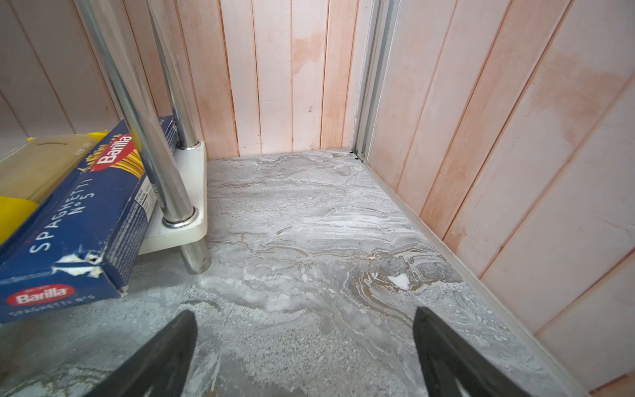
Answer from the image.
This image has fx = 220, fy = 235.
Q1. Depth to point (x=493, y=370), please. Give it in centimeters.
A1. 6.2 centimeters

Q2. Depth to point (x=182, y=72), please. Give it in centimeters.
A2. 39.3 centimeters

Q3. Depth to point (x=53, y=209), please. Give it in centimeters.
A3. 15.3 centimeters

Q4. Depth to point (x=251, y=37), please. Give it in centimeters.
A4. 39.0 centimeters

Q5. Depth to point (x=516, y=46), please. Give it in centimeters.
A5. 23.2 centimeters

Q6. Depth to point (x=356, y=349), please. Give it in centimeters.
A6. 18.4 centimeters

